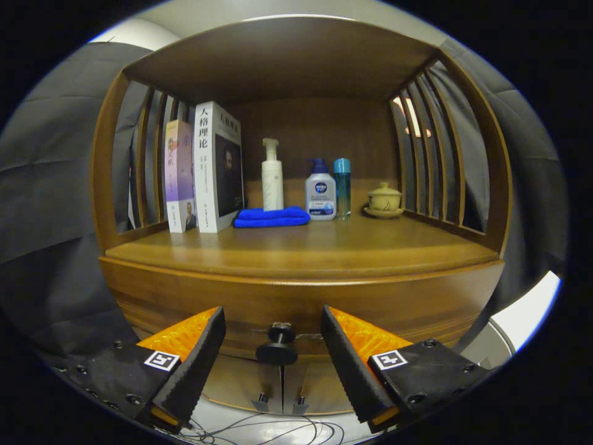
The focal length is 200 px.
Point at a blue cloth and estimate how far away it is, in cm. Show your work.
Position in the image: (289, 217)
Endpoints: (236, 219), (309, 215)
Apparent size = sqrt((309 - 236)^2 + (219 - 215)^2) = 73 px
Physical size ≈ 13.0 cm
Depth = focal length * physical size / apparent size = 200 * 13.0 / 73 = 35.6 cm
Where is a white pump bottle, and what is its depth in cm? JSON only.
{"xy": [270, 165], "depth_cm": 39.2}
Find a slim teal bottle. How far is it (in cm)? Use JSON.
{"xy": [341, 167], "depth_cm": 37.5}
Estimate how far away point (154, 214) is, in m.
0.349
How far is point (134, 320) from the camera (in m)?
0.213
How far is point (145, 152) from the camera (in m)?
0.298
